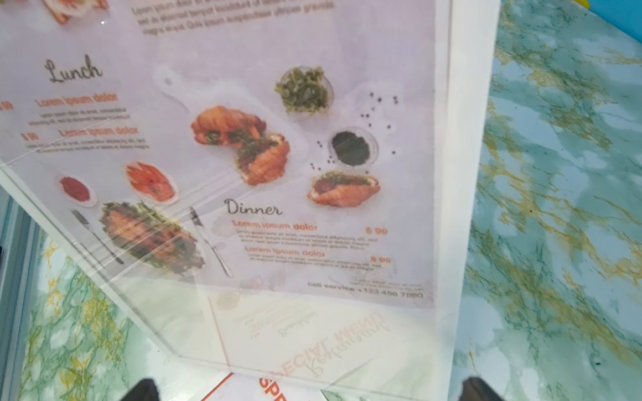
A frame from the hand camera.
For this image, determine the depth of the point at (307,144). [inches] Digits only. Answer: 5.6
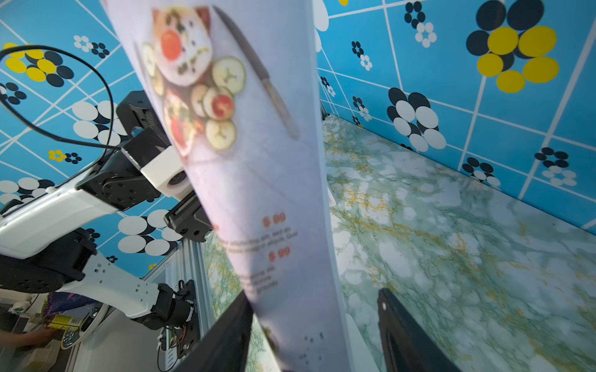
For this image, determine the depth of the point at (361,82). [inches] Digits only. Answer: 21.3
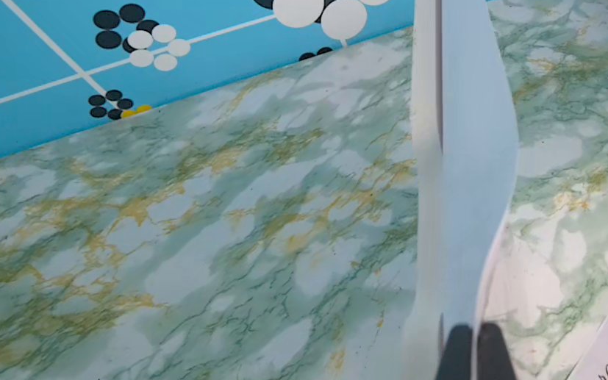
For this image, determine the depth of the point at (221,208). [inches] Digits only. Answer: 20.7
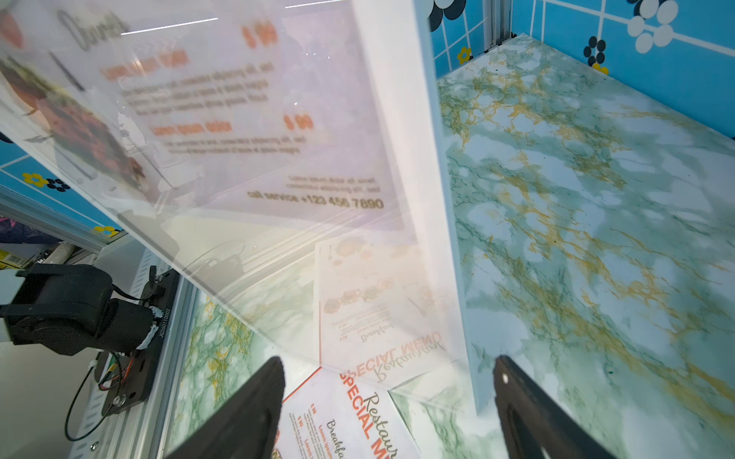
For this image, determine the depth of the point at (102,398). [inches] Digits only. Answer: 14.4
